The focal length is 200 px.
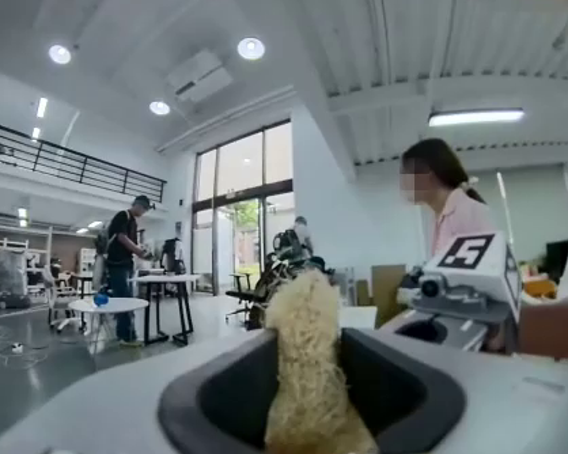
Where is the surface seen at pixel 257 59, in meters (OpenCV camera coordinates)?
(-0.682, -3.833, 3.917)

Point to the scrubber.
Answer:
(303,354)

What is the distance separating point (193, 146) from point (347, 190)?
5.13 metres

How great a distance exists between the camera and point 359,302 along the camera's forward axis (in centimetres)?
325.8

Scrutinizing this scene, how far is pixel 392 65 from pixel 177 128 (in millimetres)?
6630

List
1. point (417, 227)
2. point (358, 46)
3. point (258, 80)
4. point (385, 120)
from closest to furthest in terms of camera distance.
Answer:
point (358, 46) → point (385, 120) → point (417, 227) → point (258, 80)

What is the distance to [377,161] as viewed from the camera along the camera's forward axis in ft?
11.45

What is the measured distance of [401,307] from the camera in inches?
116.51

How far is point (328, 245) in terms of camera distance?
3.79m

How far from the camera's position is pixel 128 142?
537.6 cm

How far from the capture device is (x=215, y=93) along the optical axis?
16.094 feet

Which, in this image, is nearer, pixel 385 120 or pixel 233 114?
pixel 385 120

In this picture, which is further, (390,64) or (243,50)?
(243,50)

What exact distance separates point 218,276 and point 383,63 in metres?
5.48

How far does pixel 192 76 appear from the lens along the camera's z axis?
13.492 ft

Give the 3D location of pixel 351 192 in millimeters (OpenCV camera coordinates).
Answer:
(1273, -666, 3719)

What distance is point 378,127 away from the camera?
97.22 inches

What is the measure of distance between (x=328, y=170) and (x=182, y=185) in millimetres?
4638
